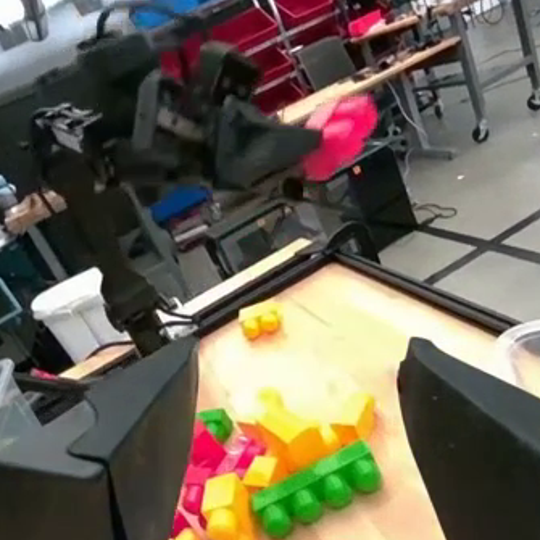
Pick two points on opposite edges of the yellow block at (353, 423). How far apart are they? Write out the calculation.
True size ≈ 6.2 cm
Edges: (342, 442), (371, 395)
Apparent size = √((371 - 342)² + (442 - 395)²) = 55 px
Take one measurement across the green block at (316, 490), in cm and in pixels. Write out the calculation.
True size ≈ 12.2 cm
Edges: (259, 519), (375, 462)
Apparent size = √((375 - 259)² + (519 - 462)²) = 129 px
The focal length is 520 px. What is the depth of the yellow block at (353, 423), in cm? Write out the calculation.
Distance from the camera = focal length × true size / apparent size = 520 × 6.2 / 55 = 58.6 cm
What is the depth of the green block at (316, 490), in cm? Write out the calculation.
Distance from the camera = focal length × true size / apparent size = 520 × 12.2 / 129 = 49.2 cm
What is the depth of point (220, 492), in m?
0.490
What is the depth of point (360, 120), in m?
0.352
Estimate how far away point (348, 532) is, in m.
0.468
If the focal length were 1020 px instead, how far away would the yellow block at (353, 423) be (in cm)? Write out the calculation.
Distance from the camera = focal length × true size / apparent size = 1020 × 6.2 / 55 = 115.0 cm
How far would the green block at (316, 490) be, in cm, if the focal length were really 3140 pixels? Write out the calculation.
Distance from the camera = focal length × true size / apparent size = 3140 × 12.2 / 129 = 297.0 cm
